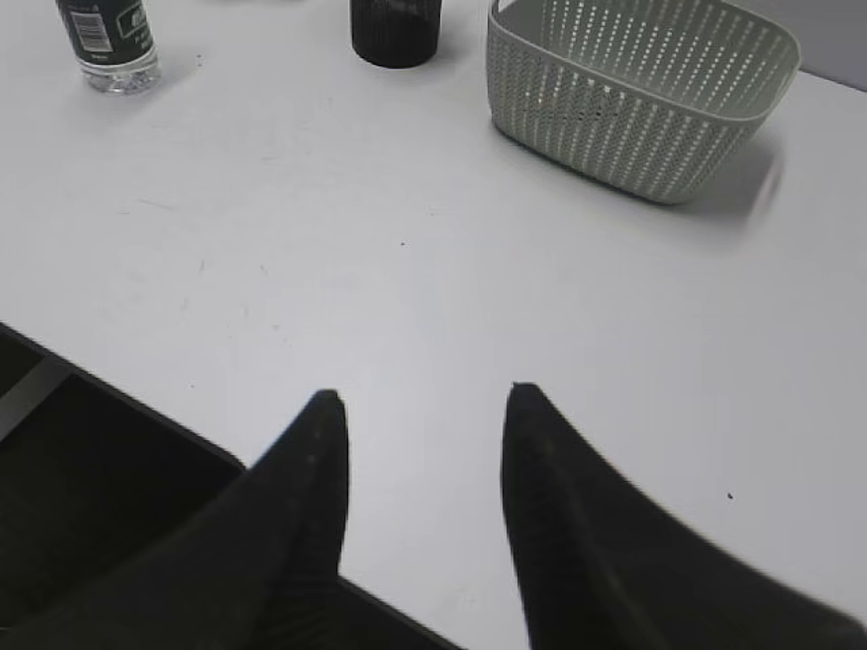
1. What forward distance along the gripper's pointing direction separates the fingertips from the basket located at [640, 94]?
approx. 33.6 cm
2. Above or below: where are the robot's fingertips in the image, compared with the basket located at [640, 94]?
below
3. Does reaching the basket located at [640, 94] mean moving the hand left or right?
right
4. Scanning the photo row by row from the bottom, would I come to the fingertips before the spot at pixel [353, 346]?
yes
